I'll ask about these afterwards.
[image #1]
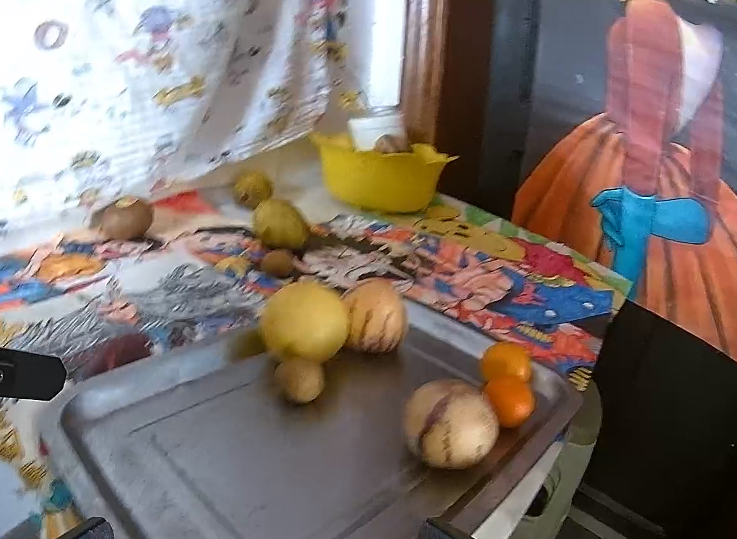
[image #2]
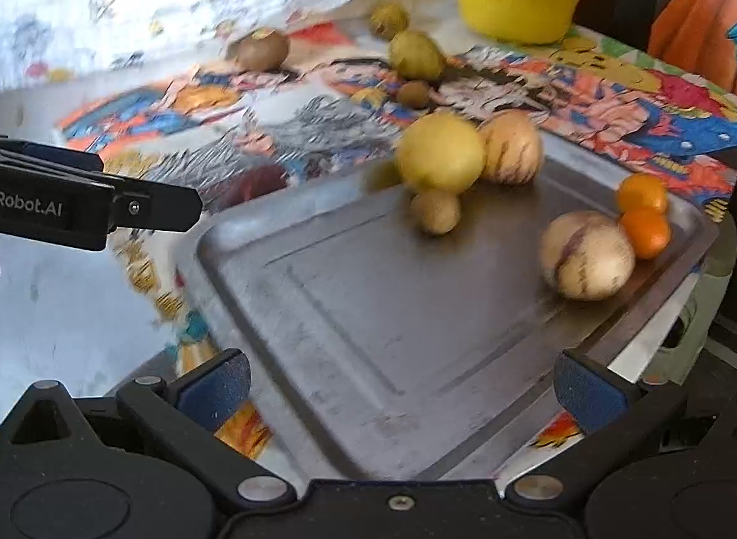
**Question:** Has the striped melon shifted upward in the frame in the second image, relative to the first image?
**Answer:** yes

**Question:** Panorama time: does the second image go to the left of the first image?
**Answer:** yes

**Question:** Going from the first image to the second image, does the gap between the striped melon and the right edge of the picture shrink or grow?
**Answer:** shrink

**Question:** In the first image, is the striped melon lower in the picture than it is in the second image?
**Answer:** yes

